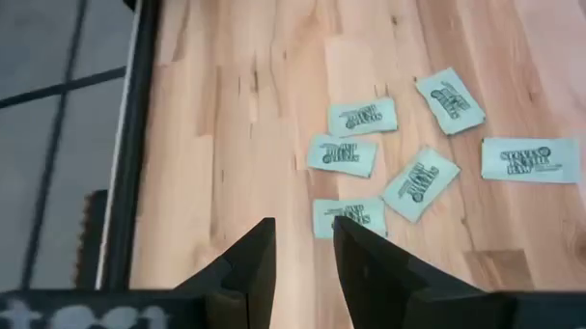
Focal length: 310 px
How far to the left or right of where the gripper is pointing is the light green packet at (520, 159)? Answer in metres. 0.179 metres right
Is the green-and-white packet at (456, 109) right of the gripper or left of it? right
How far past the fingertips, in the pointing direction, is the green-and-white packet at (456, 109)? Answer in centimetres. around 17.9 centimetres
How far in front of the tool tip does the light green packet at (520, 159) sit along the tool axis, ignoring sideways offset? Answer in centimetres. around 13.8 centimetres
